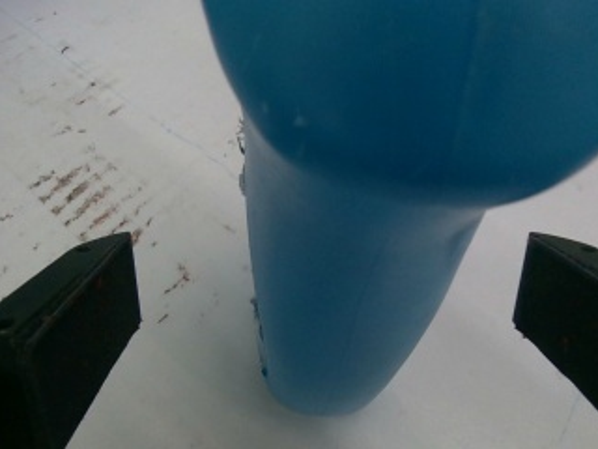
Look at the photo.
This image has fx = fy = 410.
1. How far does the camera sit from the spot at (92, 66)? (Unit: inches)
about 10.5 inches
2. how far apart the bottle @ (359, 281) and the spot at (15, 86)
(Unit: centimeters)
about 28.2 centimeters
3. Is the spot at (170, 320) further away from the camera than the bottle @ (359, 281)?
yes
